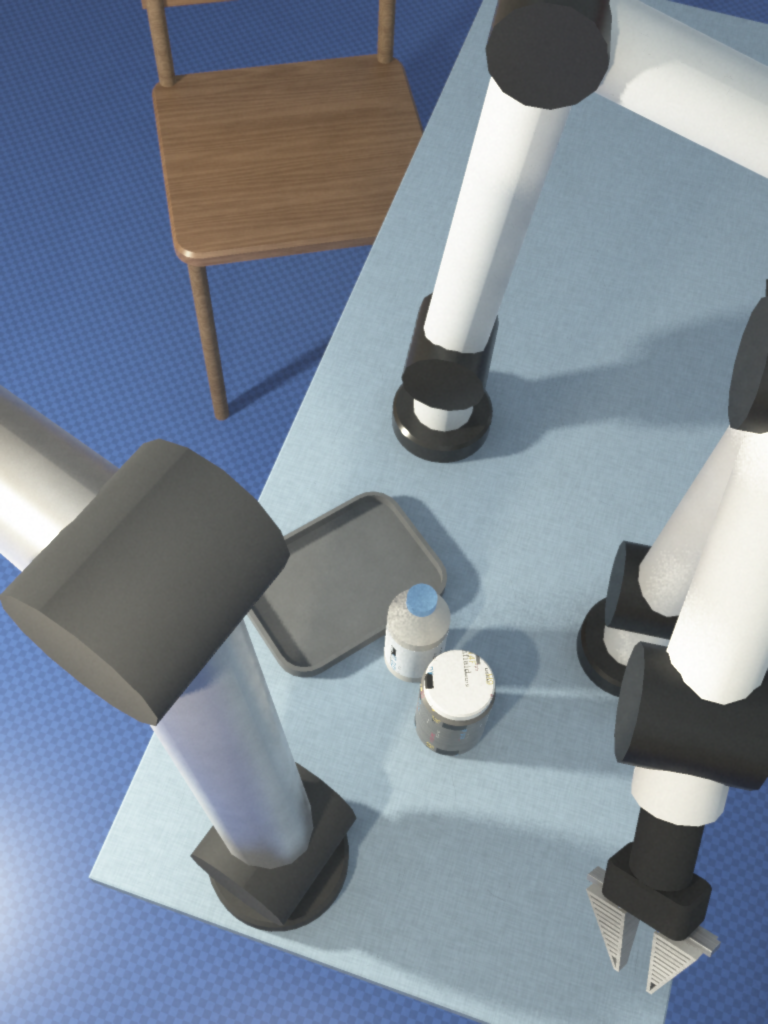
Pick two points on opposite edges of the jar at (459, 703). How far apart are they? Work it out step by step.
Actual span ≈ 7.1 cm
Edges: (418, 696), (490, 709)
Apparent span = sqrt((490 - 418)^2 + (709 - 696)^2) = 73 px
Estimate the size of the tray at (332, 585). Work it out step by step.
Actual span ≈ 21.8 cm
Edges: (260, 633), (417, 531)
Apparent span = sqrt((417 - 260)^2 + (633 - 531)^2) = 187 px
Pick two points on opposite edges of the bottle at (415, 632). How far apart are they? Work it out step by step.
Actual span ≈ 6.1 cm
Edges: (386, 629), (446, 637)
Apparent span = sqrt((446 - 386)^2 + (637 - 629)^2) = 61 px
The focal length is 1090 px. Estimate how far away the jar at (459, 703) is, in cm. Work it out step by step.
Depth = focal length * actual span / apparent span = 1090 * 7.1 / 73 = 106.0 cm
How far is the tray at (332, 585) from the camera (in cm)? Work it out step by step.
Depth = focal length * actual span / apparent span = 1090 * 21.8 / 187 = 127.1 cm
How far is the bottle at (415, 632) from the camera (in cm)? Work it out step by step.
Depth = focal length * actual span / apparent span = 1090 * 6.1 / 61 = 109.0 cm
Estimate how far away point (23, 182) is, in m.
2.37
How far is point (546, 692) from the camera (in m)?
1.18
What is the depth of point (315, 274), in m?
2.27
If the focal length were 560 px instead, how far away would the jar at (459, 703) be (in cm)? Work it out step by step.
Depth = focal length * actual span / apparent span = 560 * 7.1 / 73 = 54.5 cm
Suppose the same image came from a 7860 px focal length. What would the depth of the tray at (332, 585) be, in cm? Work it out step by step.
Depth = focal length * actual span / apparent span = 7860 * 21.8 / 187 = 916.3 cm
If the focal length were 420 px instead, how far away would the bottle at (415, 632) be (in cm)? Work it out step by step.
Depth = focal length * actual span / apparent span = 420 * 6.1 / 61 = 42.0 cm
